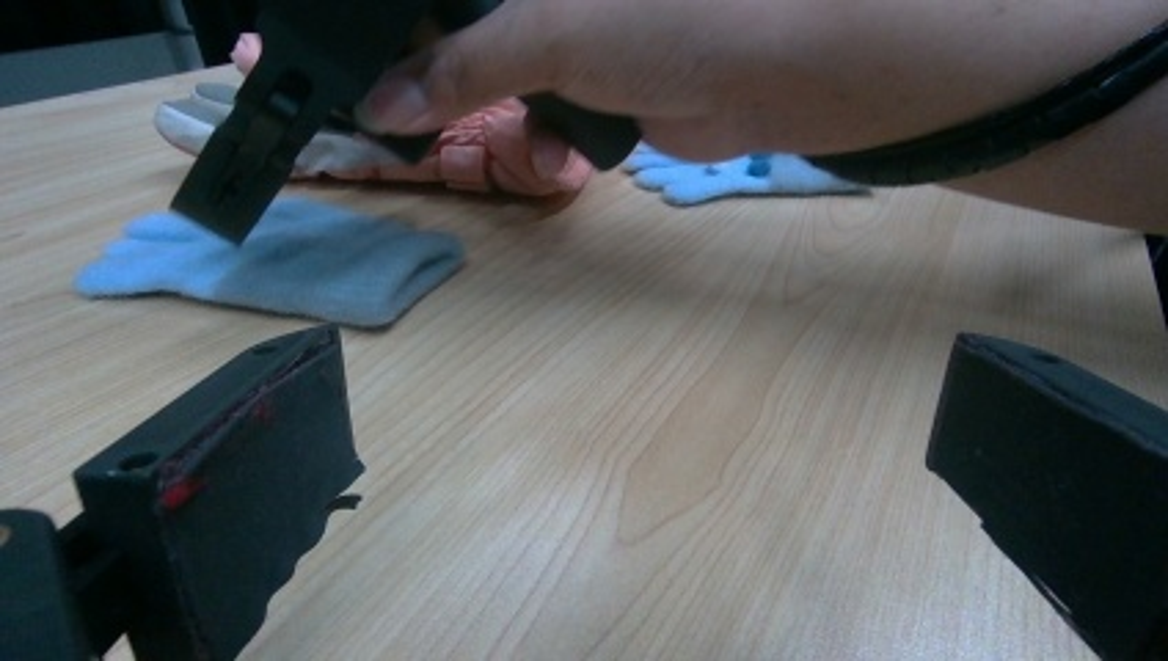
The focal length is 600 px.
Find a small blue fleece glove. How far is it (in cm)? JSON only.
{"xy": [334, 265], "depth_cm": 21.6}
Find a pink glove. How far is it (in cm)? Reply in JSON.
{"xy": [480, 158], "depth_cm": 26.9}
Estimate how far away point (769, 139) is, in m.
0.19
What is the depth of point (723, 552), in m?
0.14
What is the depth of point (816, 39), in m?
0.16
